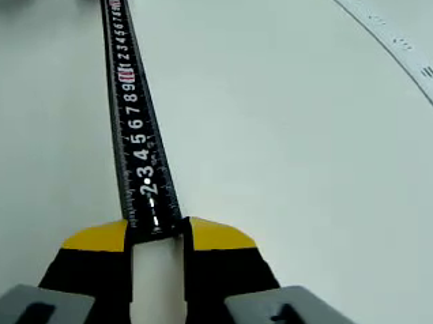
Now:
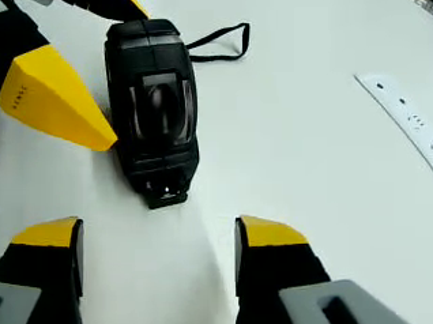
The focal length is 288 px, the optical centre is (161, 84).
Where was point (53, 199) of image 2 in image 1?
[48, 7]
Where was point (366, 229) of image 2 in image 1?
[263, 21]
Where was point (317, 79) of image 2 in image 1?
out of view
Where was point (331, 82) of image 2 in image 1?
out of view
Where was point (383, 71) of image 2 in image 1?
out of view
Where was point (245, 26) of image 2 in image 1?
out of view
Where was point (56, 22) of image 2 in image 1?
out of view
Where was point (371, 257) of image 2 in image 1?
[265, 35]
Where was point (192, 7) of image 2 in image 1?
out of view
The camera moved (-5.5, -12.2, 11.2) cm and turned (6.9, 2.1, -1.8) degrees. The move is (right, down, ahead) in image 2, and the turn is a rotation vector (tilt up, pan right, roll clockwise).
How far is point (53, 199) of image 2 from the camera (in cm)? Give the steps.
Match in image 1: (48, 7)
Lens distortion: too large to triangulate
Depth by eye ≈ 16.2 cm
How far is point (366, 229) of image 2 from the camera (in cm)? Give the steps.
Match in image 1: (263, 21)
Lens distortion: too large to triangulate
Depth by eye ≈ 13.9 cm
